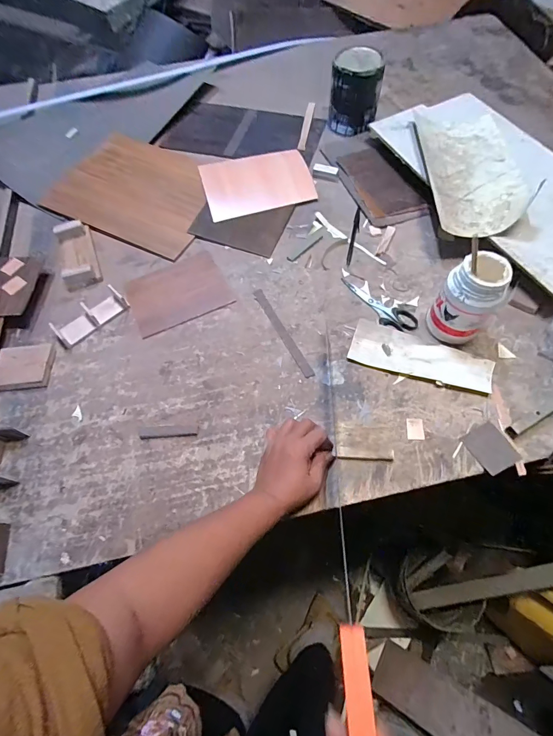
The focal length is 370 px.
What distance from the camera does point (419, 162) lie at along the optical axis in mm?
717

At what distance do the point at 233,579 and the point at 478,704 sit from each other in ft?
2.14

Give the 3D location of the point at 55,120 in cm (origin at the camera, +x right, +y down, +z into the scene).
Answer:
(-51.2, -57.4, 85.5)

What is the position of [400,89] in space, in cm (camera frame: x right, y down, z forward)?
(30.8, -69.3, 91.8)

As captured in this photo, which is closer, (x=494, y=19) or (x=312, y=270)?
(x=312, y=270)

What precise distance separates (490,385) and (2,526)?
2.271ft

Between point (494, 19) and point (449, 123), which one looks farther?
point (494, 19)

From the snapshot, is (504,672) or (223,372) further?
(504,672)

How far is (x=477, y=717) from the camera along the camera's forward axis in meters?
0.83

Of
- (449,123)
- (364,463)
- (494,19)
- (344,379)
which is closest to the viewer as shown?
(364,463)

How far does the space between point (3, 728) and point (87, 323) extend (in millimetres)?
545

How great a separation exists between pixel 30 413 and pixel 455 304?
25.49 inches

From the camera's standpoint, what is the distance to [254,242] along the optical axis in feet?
2.30

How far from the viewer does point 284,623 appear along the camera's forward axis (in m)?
1.03

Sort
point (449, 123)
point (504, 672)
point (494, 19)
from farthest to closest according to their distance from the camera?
1. point (494, 19)
2. point (504, 672)
3. point (449, 123)

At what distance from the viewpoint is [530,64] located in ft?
3.04

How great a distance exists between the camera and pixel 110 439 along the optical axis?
53.6 centimetres

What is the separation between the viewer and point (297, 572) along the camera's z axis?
3.573ft

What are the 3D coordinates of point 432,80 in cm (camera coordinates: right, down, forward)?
(39.3, -72.7, 93.0)

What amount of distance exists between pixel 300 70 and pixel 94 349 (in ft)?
3.11

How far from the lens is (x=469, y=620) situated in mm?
862

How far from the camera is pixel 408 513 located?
3.406 feet

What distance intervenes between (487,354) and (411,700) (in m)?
0.89
